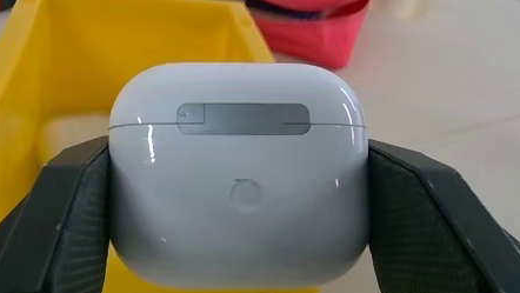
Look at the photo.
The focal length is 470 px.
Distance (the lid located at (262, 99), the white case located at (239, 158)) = 0.012 metres.
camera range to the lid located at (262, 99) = 0.086 metres.
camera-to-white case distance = 0.086 metres.
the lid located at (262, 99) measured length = 0.045 metres.
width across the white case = 0.048 metres.
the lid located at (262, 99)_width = 0.014 metres.
